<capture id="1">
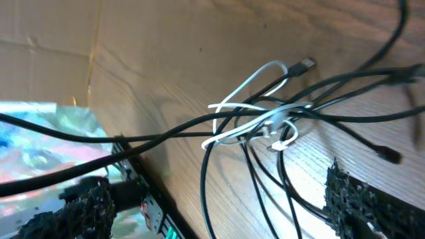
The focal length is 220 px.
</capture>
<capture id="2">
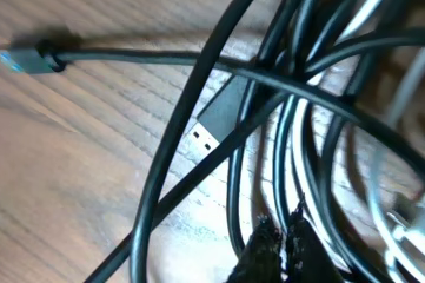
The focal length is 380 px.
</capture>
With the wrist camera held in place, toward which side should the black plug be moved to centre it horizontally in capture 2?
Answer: right
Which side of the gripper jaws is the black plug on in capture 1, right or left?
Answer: right
